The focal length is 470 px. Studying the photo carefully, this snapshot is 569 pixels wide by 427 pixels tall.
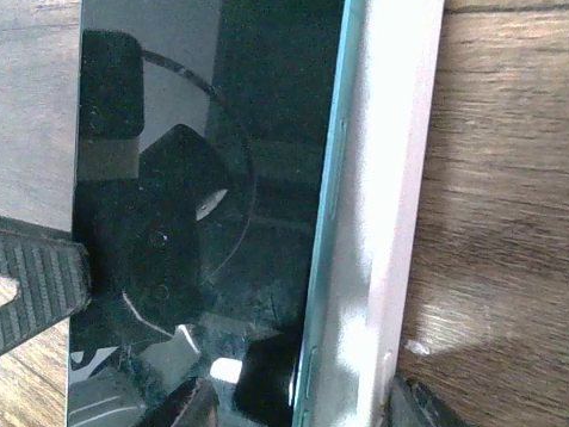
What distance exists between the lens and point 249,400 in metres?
0.10

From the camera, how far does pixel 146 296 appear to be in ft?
0.37

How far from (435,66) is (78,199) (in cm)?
9.2

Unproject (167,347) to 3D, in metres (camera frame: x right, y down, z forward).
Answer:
(-0.028, 0.032, 0.109)

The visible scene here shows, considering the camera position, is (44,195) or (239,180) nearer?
(239,180)

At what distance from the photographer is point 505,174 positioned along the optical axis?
81 millimetres

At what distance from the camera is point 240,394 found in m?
0.10

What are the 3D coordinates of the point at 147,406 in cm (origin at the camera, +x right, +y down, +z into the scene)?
(-3.4, 4.8, 11.5)

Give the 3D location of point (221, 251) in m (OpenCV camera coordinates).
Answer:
(-0.013, 0.008, 0.099)

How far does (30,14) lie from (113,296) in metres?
0.12

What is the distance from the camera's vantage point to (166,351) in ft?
0.36

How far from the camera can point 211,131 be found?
0.10 metres

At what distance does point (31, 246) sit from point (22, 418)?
0.14 metres

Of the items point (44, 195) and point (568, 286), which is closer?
point (568, 286)

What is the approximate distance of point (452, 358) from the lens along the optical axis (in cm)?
8.8

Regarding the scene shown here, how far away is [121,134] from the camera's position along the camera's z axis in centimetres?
11.2

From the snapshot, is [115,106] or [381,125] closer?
[381,125]

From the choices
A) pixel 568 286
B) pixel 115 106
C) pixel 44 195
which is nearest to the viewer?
pixel 568 286

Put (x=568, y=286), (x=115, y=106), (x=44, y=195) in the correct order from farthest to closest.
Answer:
(x=44, y=195) → (x=115, y=106) → (x=568, y=286)

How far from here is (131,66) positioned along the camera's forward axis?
0.11 metres

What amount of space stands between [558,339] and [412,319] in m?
0.03

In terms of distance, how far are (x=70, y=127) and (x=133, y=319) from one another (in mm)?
82
